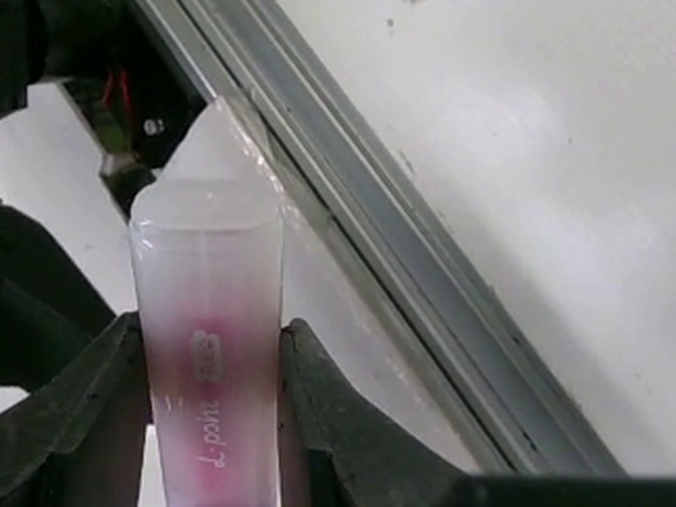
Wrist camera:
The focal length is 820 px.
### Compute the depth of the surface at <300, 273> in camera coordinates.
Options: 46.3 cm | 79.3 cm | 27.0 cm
46.3 cm

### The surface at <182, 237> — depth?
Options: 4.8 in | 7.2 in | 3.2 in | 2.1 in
4.8 in

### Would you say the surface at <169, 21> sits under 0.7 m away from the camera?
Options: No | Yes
Yes

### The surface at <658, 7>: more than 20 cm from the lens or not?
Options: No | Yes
Yes

